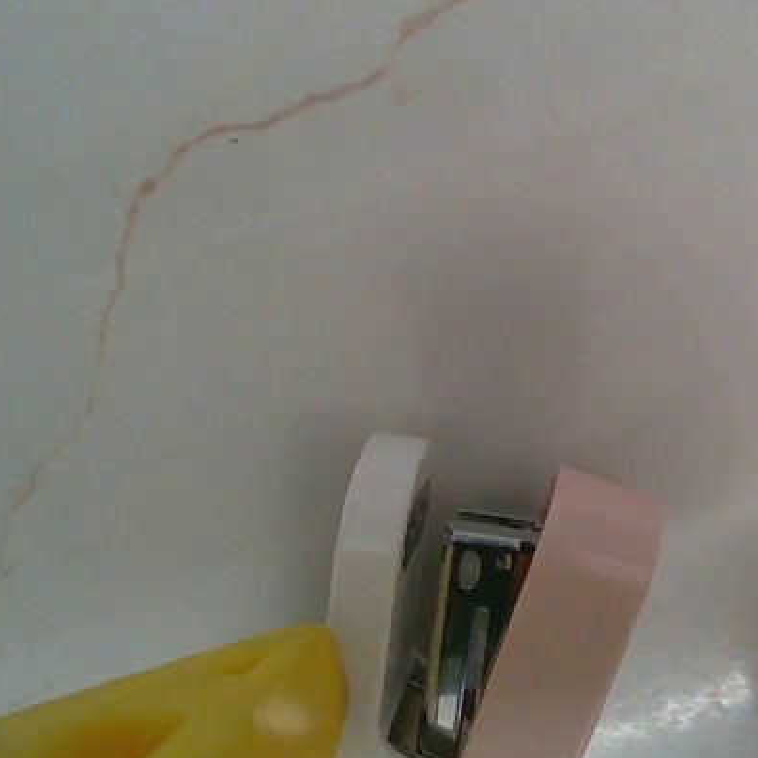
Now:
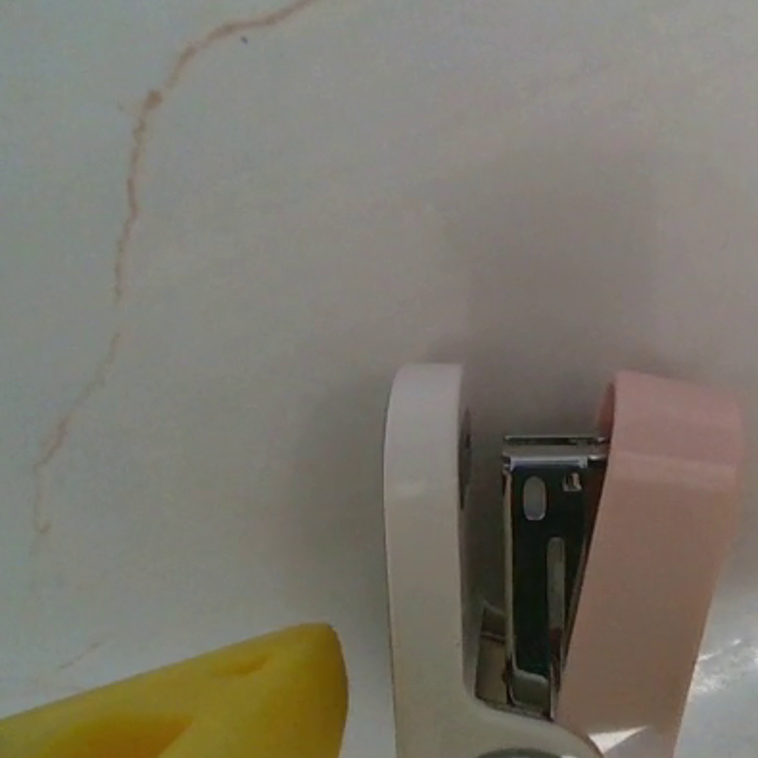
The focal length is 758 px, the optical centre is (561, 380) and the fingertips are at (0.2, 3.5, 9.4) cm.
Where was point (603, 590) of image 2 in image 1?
[515, 663]
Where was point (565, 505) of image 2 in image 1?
[495, 580]
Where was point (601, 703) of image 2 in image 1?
out of view
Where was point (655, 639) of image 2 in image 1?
[551, 707]
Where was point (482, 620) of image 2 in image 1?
[411, 670]
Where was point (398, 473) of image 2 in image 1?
[351, 530]
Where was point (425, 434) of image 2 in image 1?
[381, 499]
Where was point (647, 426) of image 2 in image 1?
[576, 521]
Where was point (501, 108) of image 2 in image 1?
[460, 212]
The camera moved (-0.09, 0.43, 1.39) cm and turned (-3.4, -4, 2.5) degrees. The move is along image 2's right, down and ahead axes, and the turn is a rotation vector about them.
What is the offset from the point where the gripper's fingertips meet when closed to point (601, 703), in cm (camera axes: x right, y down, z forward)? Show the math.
In image 1: out of view, so can't triangulate
Estimated depth ≈ 8.9 cm
Right of the camera = (x − centre x) × depth ÷ focal length = (601 − 561) × 8.9 ÷ 758 = 0.5 cm
Down from the camera = (y − centre y) × depth ÷ focal length = (703 − 380) × 8.9 ÷ 758 = 3.8 cm
From the fingertips = (right, down, depth) − fingertips = (0.5, 3.8, 8.9) − (0.2, 3.5, 9.4) = (0.3, 0.3, -0.5) cm
Is that point where the fingertips would close? yes
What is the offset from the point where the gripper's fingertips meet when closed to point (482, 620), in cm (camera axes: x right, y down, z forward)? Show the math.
In image 1: (411, 670)
Lens distortion: small
With the camera's turn undone = (411, 670) rotated by (3.4, 4, -2.5) degrees = (479, 622)
Disparity in x = 479 − 482 = -3 px, too small to triangulate
Estimated depth ≈ 9.2 cm
Right of the camera = (x − centre x) × depth ÷ focal length = (482 − 561) × 9.2 ÷ 758 = -1.0 cm
Down from the camera = (y − centre y) × depth ÷ focal length = (620 − 380) × 9.2 ÷ 758 = 2.9 cm
From the fingertips = (right, down, depth) − fingertips = (-1.0, 2.9, 9.2) − (0.2, 3.5, 9.4) = (-1.2, -0.6, -0.2) cm
Is that point where the fingertips would close? yes
